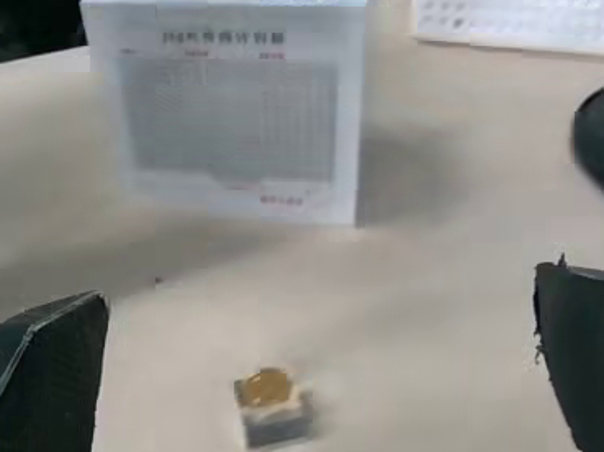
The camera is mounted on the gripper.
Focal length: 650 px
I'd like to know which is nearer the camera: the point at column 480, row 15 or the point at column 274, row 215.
the point at column 274, row 215

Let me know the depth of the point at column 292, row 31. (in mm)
about 361 mm

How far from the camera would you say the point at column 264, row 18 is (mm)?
about 362 mm

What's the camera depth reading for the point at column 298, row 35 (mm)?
about 361 mm

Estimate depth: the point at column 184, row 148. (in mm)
about 414 mm

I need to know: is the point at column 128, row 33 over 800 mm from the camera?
no

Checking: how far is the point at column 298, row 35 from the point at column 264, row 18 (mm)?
about 21 mm

